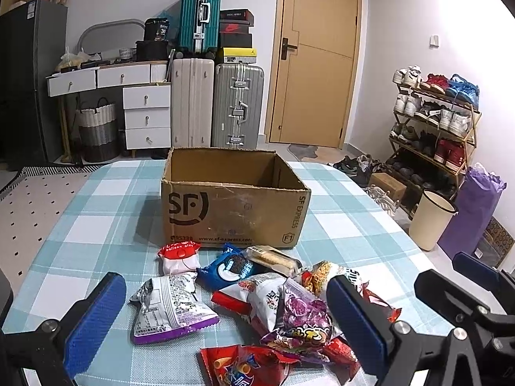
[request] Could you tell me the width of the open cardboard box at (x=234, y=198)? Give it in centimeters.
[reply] 20.3cm
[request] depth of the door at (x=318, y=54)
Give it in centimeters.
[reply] 192.0cm
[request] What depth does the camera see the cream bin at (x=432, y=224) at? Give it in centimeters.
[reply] 96.7cm
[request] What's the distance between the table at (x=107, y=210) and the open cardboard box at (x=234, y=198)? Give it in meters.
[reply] 0.266m
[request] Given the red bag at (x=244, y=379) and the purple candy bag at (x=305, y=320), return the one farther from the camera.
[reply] The purple candy bag
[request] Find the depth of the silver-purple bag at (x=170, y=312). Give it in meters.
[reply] 0.216m
